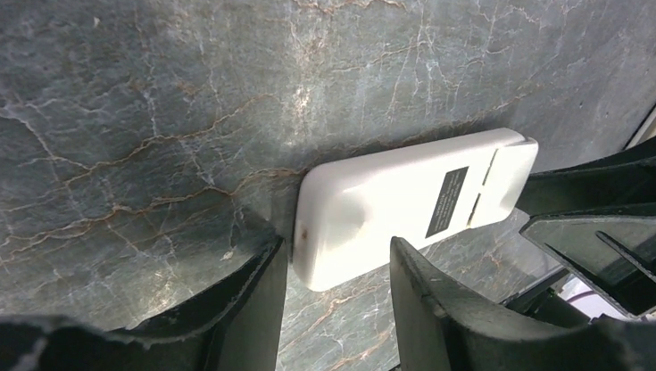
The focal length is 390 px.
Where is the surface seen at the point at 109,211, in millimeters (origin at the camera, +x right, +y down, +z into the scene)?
(-58, 7, 104)

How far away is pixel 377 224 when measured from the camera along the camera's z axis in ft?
0.489

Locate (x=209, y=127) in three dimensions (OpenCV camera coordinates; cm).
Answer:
(-3.3, -1.6, 11.0)

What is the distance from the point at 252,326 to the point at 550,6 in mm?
197

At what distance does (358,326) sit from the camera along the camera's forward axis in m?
0.230

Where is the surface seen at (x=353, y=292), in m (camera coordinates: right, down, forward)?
(0.014, 0.057, 0.205)

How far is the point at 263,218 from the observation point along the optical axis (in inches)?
5.48

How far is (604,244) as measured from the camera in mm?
191

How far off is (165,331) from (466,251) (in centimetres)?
24.9

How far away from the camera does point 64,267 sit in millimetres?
104

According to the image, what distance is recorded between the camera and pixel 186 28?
9.4 cm

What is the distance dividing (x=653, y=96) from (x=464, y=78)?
347 millimetres

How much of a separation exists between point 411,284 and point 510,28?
136 mm

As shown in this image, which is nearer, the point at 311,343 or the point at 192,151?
the point at 192,151

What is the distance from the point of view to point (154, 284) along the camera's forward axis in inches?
4.92

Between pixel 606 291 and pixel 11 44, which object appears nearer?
pixel 11 44

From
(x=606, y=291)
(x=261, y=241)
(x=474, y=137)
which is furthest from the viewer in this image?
(x=606, y=291)

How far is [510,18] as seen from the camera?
16.9cm

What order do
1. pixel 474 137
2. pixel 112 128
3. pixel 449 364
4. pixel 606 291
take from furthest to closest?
pixel 606 291 > pixel 474 137 > pixel 112 128 > pixel 449 364

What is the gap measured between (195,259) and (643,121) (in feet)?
1.598

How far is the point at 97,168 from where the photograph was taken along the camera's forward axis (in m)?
0.097

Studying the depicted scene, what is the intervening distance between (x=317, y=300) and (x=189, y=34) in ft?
0.439

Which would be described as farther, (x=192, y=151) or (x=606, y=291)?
(x=606, y=291)
